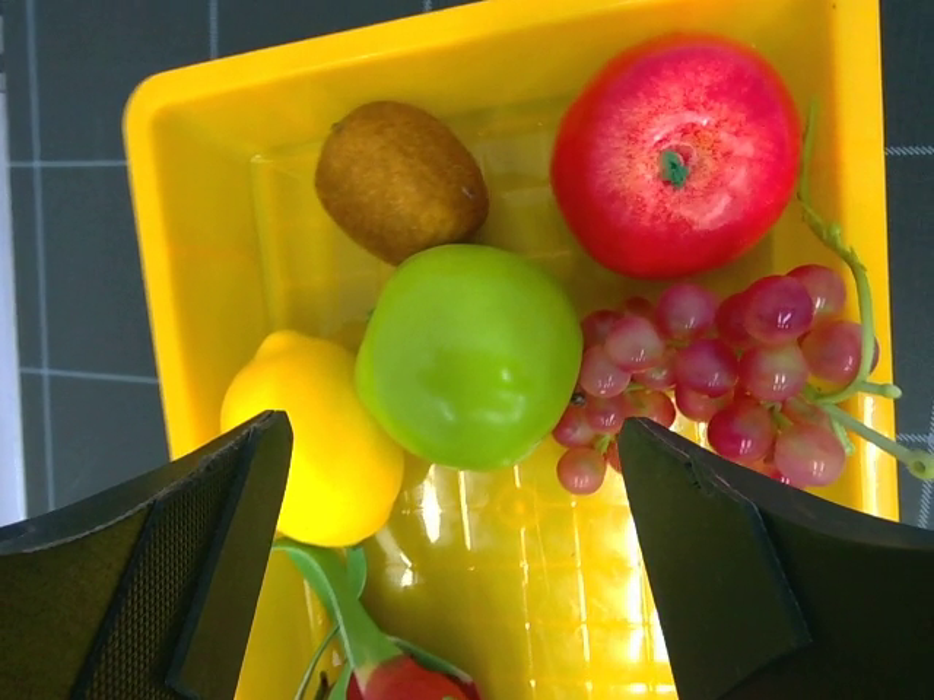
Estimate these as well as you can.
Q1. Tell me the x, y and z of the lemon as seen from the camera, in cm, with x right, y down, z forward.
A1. (-4.6, 4.6, 21.5)

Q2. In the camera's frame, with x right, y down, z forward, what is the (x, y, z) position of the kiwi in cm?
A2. (-2.4, -5.9, 20.1)

